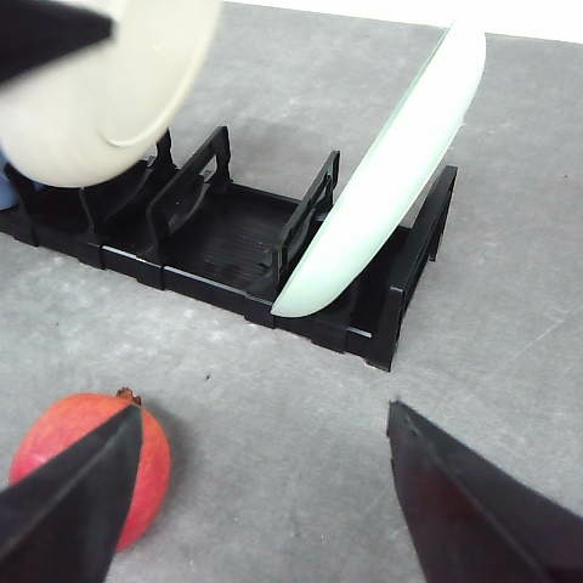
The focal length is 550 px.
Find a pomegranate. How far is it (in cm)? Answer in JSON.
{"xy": [75, 415], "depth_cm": 27.0}
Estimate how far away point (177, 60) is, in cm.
29.9
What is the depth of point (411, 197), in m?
0.25
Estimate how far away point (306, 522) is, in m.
0.30
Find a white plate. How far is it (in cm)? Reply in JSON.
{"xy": [402, 158], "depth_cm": 23.7}
